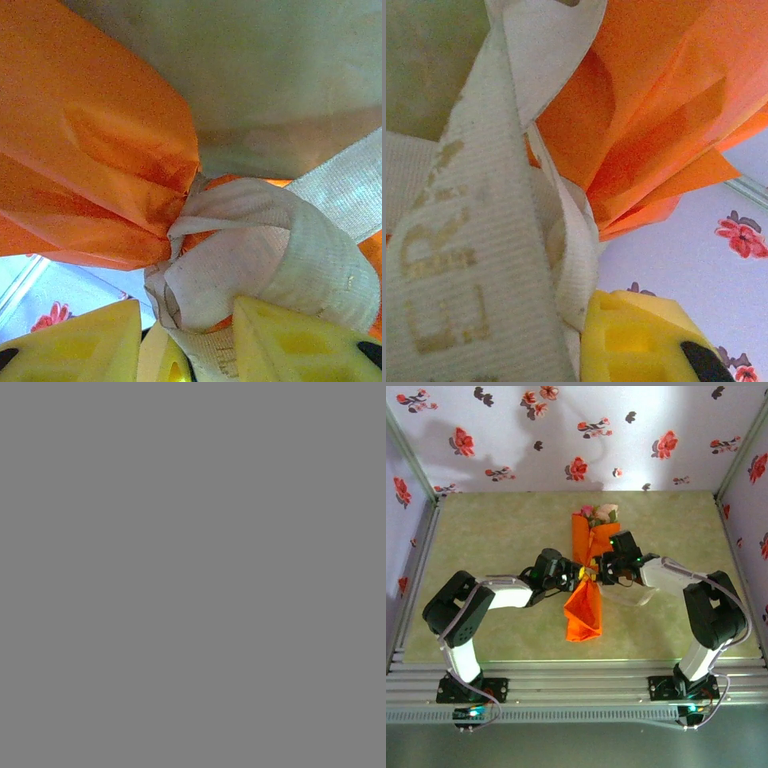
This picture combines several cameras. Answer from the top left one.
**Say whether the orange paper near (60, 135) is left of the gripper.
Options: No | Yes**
Yes

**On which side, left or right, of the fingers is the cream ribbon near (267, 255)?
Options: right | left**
right

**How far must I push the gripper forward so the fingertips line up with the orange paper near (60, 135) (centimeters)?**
0.8 cm

